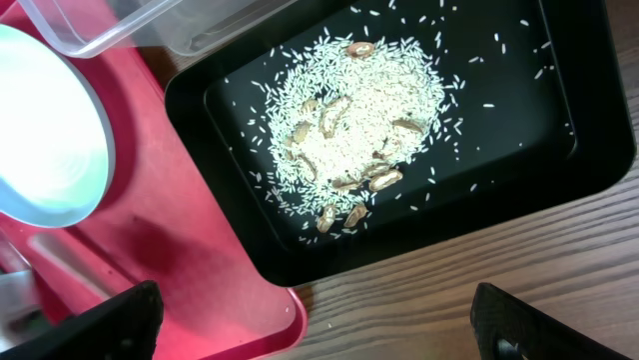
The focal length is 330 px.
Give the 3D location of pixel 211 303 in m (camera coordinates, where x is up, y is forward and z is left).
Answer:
(-0.132, 0.343, 0.112)

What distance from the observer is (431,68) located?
0.755 feet

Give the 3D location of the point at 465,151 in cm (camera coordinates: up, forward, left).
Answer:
(2.1, 24.6, -11.4)

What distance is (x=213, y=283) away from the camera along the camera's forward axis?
33.4 centimetres

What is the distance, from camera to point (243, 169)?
0.284 metres

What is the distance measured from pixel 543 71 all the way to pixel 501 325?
20.9 centimetres

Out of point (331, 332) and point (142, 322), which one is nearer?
point (142, 322)

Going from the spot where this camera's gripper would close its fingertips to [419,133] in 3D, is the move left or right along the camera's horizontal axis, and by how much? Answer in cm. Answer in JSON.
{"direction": "right", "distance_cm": 7.8}

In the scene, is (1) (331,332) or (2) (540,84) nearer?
(2) (540,84)

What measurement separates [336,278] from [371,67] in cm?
19.0

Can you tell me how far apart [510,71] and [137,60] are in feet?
0.918

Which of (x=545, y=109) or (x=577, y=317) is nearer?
(x=545, y=109)

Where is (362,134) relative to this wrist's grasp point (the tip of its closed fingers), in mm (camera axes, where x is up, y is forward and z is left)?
(69, 157, -36)

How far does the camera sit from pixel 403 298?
300 millimetres

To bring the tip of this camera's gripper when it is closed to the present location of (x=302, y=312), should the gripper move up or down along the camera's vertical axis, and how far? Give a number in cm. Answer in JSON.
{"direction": "down", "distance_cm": 9.4}

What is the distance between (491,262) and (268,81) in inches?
9.40

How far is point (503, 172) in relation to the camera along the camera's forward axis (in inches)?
9.72

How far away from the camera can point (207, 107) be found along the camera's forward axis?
269mm

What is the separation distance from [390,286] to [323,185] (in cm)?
11.5

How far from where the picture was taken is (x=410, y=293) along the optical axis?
29.7 centimetres

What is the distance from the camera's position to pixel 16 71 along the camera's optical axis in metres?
0.283

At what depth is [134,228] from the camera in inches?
12.89

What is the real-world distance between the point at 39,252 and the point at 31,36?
238 millimetres

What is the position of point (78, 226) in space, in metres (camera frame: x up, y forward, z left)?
(-0.050, 0.340, 0.252)

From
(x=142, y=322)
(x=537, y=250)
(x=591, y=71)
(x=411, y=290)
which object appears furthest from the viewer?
(x=411, y=290)

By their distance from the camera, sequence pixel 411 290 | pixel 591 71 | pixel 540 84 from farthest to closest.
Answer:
pixel 411 290, pixel 540 84, pixel 591 71

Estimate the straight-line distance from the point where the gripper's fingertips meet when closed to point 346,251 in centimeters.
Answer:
18.8
